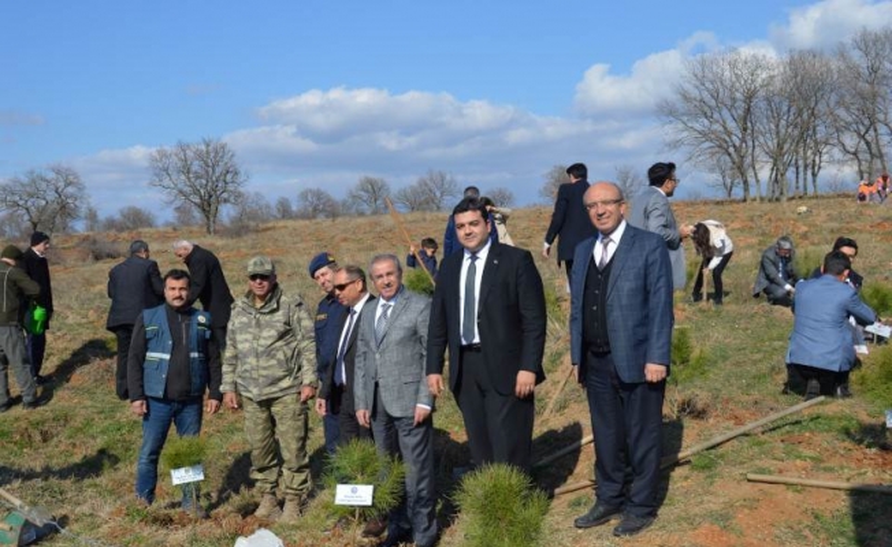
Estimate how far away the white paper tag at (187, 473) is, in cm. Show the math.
Endpoints: (170, 478), (204, 472)
Real size ~ 23.5 cm
Size in pixels = sqrt((204 - 170)**2 + (478 - 472)**2) = 35 px
Focal length ~ 800 px
Depth = focal length * real size / size in pixels = 800 * 23.5 / 35 = 537.1 cm
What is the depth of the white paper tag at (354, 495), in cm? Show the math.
Endpoints: (334, 495), (373, 495)
Real size ~ 21.7 cm
Size in pixels = 373 - 334 = 39 px
Depth = focal length * real size / size in pixels = 800 * 21.7 / 39 = 445.1 cm
